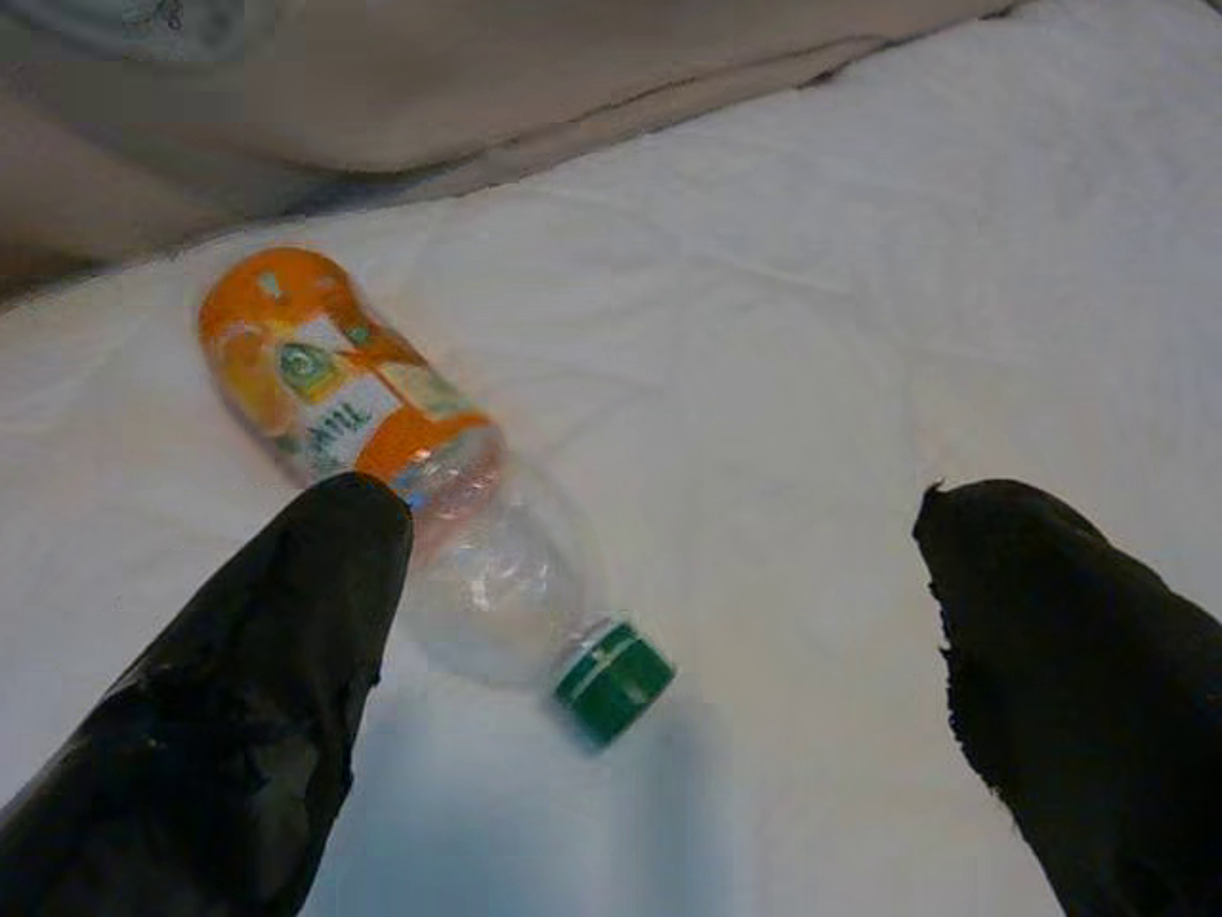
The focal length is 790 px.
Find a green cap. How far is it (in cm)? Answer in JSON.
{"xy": [613, 682], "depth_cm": 22.6}
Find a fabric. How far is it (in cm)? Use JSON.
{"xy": [787, 310], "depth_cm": 37.1}
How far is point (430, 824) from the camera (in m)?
0.22
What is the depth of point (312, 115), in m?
0.32
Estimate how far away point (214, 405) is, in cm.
28.1
